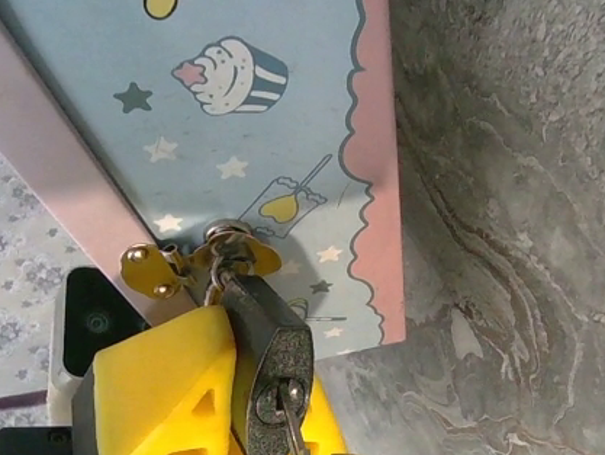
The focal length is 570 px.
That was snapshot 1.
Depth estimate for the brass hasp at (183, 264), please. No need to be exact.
14 cm
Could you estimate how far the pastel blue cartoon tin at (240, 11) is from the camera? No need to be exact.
10 cm
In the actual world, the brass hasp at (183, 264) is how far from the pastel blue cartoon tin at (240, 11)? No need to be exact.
6 cm
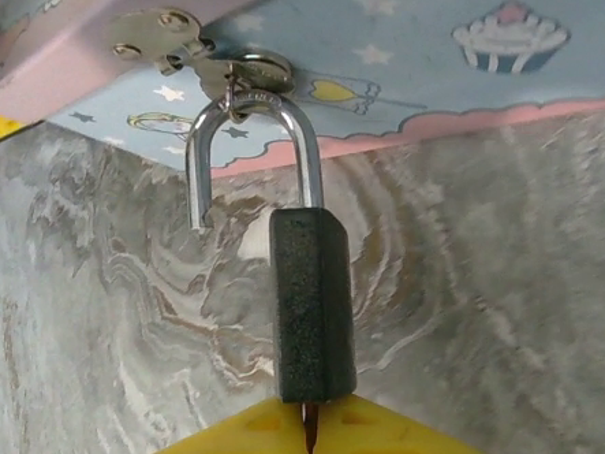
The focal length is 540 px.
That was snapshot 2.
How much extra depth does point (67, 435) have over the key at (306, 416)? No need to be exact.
14 cm
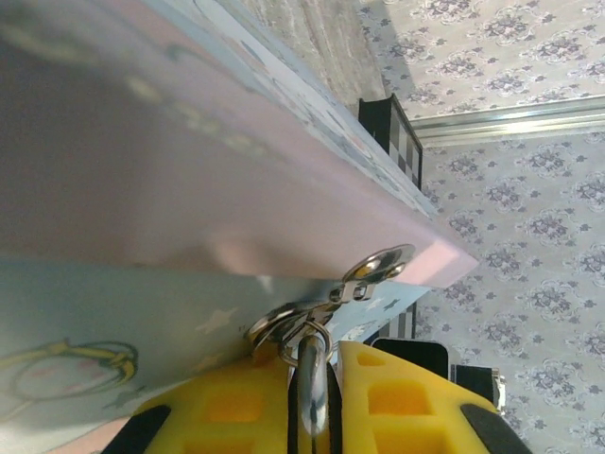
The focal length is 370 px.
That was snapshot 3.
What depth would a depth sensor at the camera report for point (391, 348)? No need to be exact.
20 cm
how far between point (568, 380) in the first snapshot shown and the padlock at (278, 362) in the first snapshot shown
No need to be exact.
7 cm
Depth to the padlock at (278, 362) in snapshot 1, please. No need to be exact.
11 cm
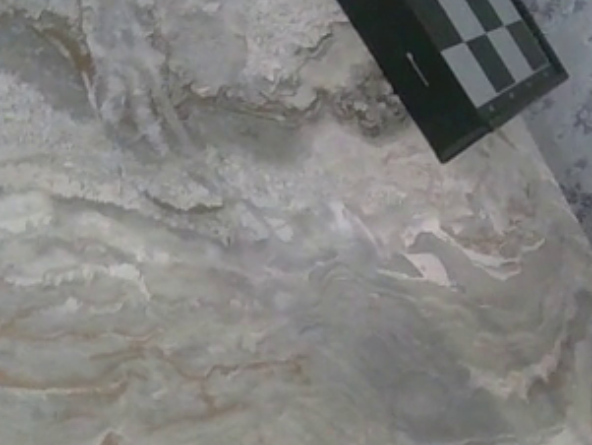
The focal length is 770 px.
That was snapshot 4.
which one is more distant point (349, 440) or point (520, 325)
point (520, 325)
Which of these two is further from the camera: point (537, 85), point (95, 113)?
point (537, 85)
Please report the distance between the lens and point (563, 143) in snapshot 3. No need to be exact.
61 cm
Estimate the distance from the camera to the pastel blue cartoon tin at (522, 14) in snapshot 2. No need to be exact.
8 cm
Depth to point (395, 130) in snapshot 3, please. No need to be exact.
45 cm
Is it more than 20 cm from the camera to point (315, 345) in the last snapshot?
yes
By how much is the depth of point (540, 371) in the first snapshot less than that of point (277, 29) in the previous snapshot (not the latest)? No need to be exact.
15 cm
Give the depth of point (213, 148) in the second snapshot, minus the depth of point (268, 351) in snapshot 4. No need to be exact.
-17 cm
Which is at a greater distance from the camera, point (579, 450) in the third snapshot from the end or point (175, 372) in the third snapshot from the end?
point (175, 372) in the third snapshot from the end
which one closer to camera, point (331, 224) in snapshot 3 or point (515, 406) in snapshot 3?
point (331, 224) in snapshot 3
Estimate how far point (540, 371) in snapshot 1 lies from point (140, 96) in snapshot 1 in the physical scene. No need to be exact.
12 cm
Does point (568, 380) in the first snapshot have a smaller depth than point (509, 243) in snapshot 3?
yes
